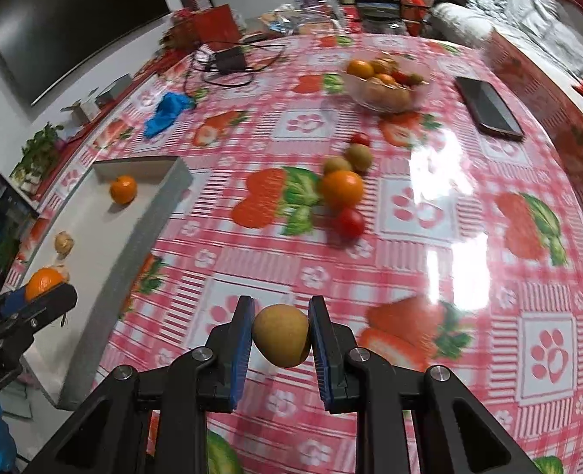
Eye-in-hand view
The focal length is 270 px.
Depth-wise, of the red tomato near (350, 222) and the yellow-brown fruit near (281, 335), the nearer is the yellow-brown fruit.
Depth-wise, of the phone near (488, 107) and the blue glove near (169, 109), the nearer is the phone.
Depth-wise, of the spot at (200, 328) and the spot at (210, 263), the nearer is the spot at (200, 328).
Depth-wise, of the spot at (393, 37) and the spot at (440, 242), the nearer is the spot at (440, 242).
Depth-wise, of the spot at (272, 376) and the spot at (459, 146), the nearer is the spot at (272, 376).
